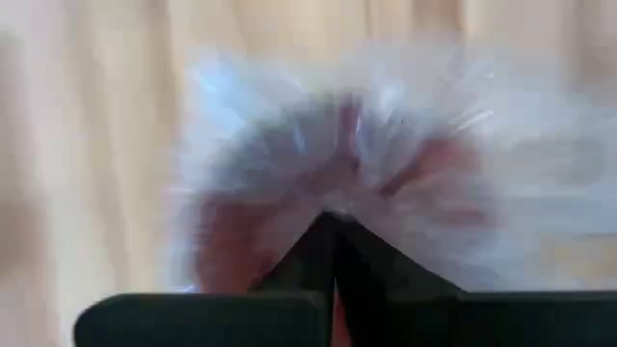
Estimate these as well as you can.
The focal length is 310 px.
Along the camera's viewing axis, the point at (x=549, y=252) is 18.8 cm out.
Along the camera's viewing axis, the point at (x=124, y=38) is 18.8 cm out.
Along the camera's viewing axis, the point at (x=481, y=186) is 18.7 cm out.
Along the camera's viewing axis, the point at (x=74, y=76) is 18.6 cm out.
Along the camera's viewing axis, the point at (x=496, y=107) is 19.3 cm out.
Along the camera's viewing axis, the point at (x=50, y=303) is 17.9 cm out.
